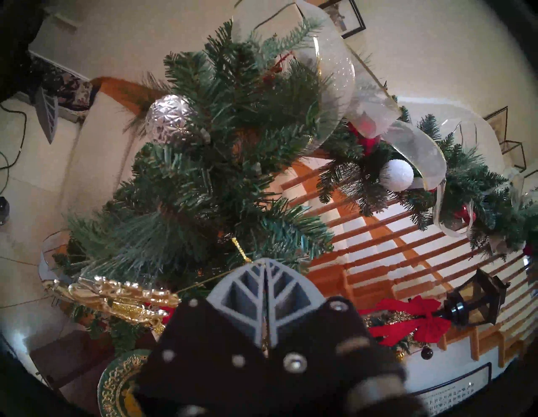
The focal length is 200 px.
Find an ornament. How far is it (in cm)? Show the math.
Position in the image: (396, 176)
Endpoints: (379, 175), (413, 175)
Size in the image = 413 - 379 = 34 px
Real size ~ 6.9 cm
Depth = focal length * real size / size in the image = 200 * 6.9 / 34 = 40.6 cm
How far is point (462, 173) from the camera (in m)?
0.452
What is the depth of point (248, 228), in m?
0.223
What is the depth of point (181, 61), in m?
0.171
